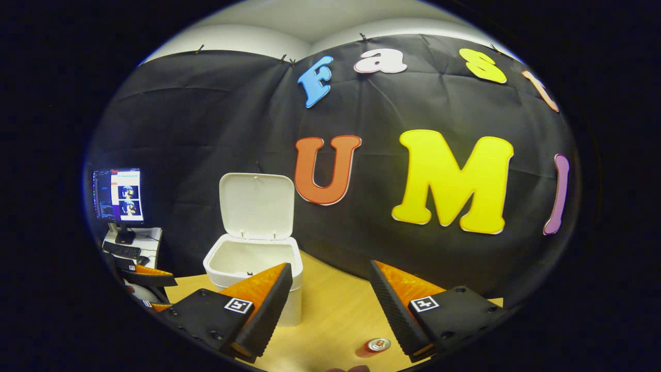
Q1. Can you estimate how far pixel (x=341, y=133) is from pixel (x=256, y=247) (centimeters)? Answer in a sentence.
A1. From pixel (x=256, y=247) to pixel (x=341, y=133) it is 48.7cm.

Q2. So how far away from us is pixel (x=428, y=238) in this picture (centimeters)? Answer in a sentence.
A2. The range from the camera to pixel (x=428, y=238) is 38.7cm.

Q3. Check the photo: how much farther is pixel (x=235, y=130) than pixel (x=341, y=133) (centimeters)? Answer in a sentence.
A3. The difference in camera distance, pixel (x=235, y=130) minus pixel (x=341, y=133), is 13.8cm.

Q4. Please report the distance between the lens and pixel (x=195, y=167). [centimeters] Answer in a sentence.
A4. From the viewpoint of this photo, pixel (x=195, y=167) is 69.6cm away.

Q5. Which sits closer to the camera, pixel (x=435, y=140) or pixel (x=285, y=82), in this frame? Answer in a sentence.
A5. Of pixel (x=435, y=140) and pixel (x=285, y=82), the camera is closer to pixel (x=435, y=140).

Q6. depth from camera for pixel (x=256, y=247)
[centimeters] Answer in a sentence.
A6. Pixel (x=256, y=247) lies at roughly 35.2cm from the camera.

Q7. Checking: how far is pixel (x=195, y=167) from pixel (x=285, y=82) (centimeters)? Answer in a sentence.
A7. The distance of pixel (x=195, y=167) from pixel (x=285, y=82) is about 79.1cm.

